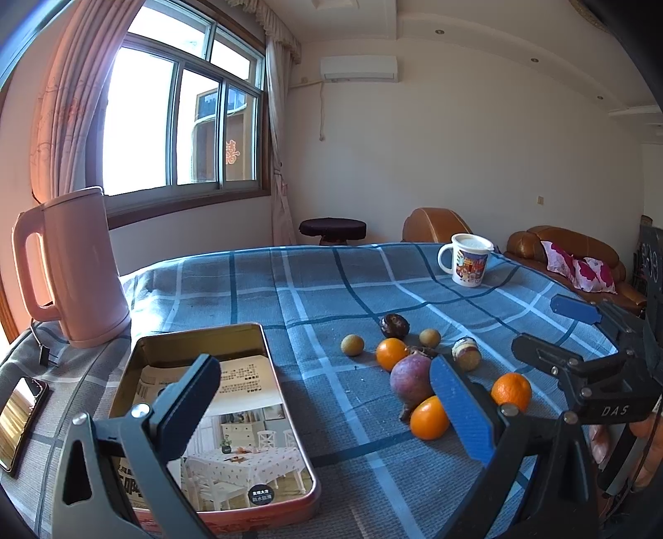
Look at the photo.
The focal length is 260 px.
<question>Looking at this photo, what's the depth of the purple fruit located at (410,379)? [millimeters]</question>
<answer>200 mm</answer>
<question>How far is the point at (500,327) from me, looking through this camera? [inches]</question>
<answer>13.4 in</answer>
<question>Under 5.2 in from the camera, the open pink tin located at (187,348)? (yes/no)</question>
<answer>no</answer>
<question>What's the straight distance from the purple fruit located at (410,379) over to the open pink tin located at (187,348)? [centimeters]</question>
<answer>23.6 cm</answer>
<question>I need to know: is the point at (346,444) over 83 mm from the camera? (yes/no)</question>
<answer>yes</answer>
